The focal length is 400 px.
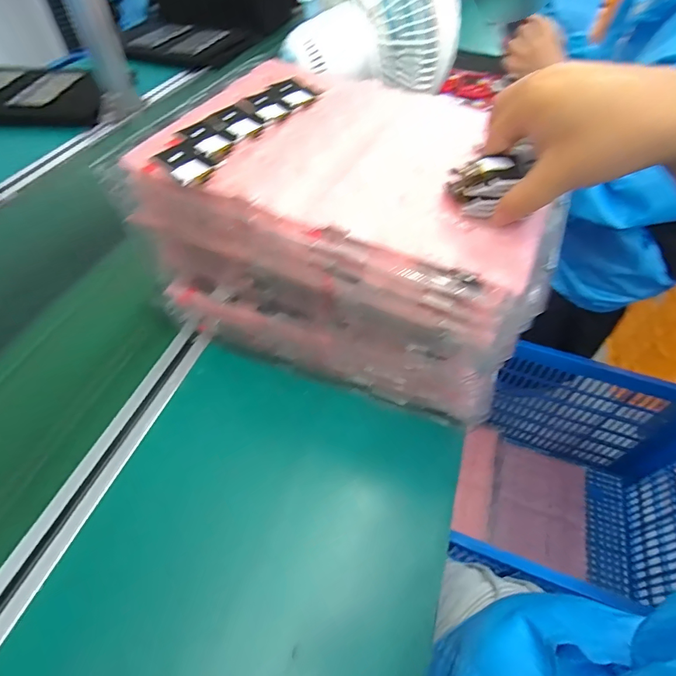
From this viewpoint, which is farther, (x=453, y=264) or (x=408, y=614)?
(x=408, y=614)

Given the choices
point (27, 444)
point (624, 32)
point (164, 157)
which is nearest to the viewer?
point (164, 157)

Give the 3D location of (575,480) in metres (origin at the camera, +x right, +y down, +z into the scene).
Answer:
(0.674, 0.405, 1.138)

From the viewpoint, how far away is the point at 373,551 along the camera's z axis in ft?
1.147

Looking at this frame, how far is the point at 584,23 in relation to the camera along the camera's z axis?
144.3 centimetres

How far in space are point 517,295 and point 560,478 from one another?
111.9 centimetres

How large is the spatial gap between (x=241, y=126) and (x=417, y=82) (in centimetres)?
25.4

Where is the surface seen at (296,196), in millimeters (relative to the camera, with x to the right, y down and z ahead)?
(-31, -105, 298)

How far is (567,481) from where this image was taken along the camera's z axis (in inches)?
44.88

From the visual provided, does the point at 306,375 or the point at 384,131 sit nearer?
the point at 384,131

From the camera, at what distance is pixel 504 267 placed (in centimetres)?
26.0

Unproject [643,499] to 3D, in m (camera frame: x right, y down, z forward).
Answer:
(0.798, 0.423, 1.046)

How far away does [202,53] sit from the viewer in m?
1.026

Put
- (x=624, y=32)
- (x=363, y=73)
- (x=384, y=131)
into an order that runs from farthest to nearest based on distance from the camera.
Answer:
(x=624, y=32), (x=363, y=73), (x=384, y=131)

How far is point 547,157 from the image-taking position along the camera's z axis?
23.6 cm

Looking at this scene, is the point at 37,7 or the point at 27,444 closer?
the point at 27,444

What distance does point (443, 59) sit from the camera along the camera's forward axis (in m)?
0.452

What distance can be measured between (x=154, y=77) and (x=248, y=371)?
94.6 cm

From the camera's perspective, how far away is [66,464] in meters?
0.407

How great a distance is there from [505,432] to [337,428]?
3.086 ft

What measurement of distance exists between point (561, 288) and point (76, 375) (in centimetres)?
89.0

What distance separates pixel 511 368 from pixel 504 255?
793mm

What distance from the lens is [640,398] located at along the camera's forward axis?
922 millimetres
